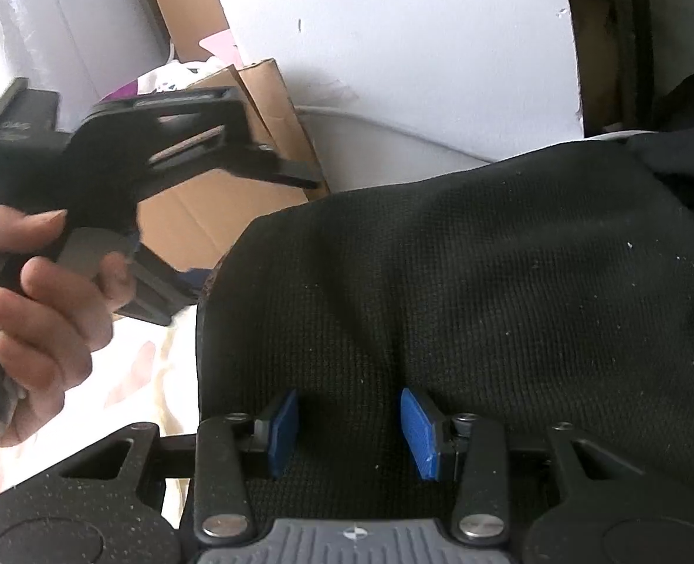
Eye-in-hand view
The distance from the camera to the surface at (x=344, y=84) minus the distance to the black knit garment seen at (x=480, y=280) comes out to 0.135 m.
The scene depth at the surface at (x=206, y=217) is 0.345 m.
In the real scene, the black knit garment seen at (x=480, y=280) and the cardboard box seen at (x=222, y=210) are separated by 0.244 m, point to point.
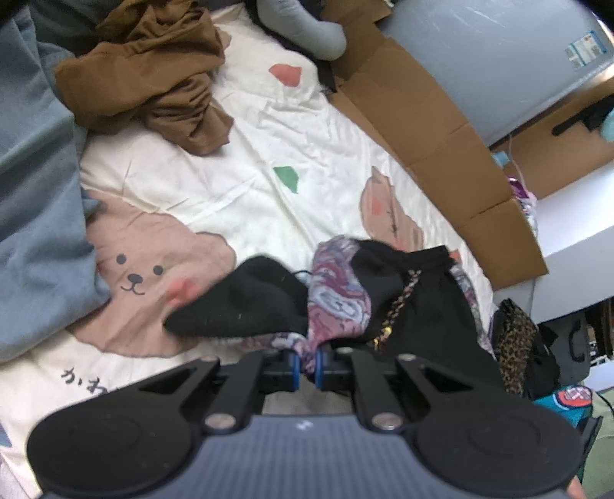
The scene depth at the bedspread seen at (x=246, y=184) is 0.349 m.
In the real scene, the crumpled brown garment seen at (x=154, y=77) and the surface at (x=531, y=134) are separated by 0.948 m, point to point.
